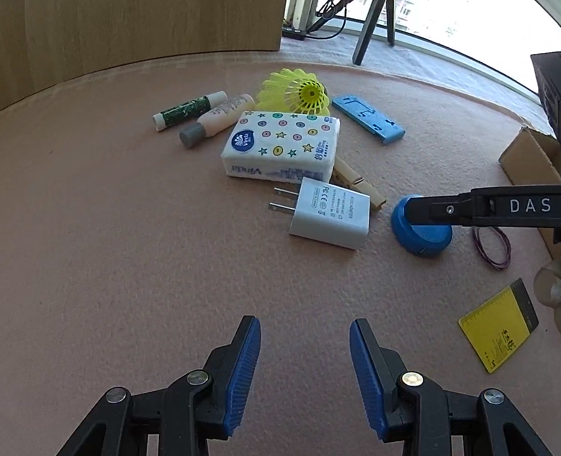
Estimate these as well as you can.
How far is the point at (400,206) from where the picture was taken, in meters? 0.189 m
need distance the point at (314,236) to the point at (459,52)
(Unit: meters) 0.708 m
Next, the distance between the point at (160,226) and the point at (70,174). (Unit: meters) 0.115 m
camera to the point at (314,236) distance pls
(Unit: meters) 0.176 m
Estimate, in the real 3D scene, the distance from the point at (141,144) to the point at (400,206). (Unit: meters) 0.215 m
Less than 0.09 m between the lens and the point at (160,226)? nope
